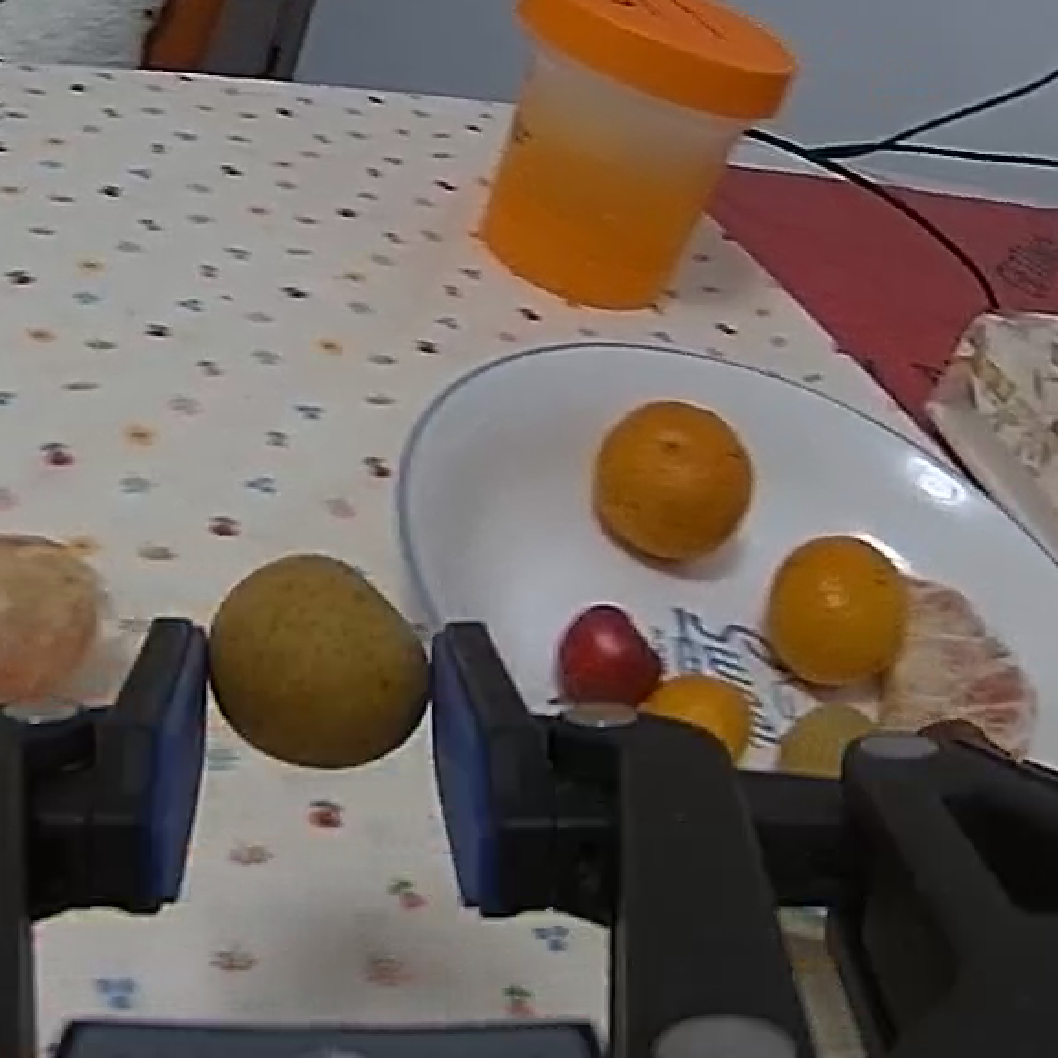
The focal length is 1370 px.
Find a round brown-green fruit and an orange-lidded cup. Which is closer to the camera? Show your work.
Round brown-green fruit: at (315, 665), depth ≈ 14.5 cm
Orange-lidded cup: at (651, 78), depth ≈ 43.9 cm
Compare the depths: 14.5 < 43.9
Closer: round brown-green fruit
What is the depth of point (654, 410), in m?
0.354
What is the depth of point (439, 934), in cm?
24.6
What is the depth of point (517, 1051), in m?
0.060
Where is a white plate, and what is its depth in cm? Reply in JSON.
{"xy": [507, 550], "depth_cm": 33.5}
